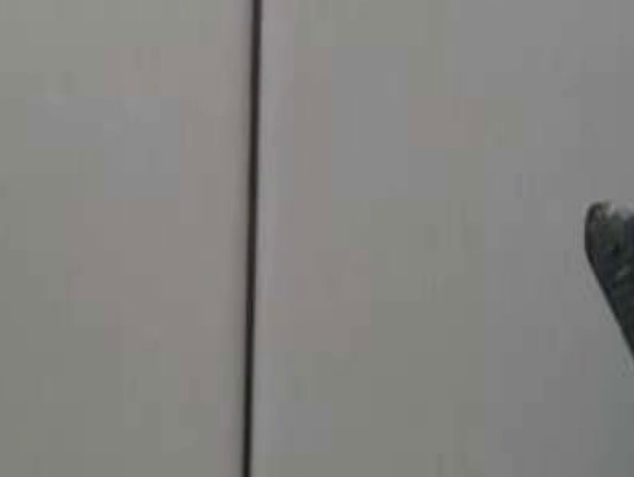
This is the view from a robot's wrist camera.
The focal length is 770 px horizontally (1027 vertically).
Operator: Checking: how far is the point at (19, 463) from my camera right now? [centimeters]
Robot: 59.8cm.
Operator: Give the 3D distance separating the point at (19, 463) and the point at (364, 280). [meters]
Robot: 0.297m.
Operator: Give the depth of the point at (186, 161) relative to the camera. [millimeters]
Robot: 582mm.
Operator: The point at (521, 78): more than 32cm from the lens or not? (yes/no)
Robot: Yes.
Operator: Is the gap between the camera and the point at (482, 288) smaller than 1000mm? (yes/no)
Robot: Yes.
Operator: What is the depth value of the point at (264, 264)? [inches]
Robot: 23.7in.
